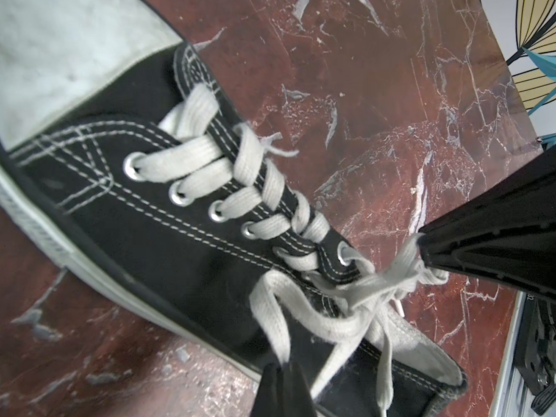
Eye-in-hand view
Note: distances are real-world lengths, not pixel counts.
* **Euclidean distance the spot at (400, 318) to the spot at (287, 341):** 83 millimetres.
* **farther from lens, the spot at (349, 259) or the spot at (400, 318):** The spot at (400, 318).
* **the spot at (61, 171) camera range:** 91 millimetres.
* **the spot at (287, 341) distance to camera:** 92 millimetres.
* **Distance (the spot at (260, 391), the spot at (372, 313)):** 59 millimetres.
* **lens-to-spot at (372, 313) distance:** 117 millimetres.
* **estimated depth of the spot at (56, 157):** 90 millimetres.
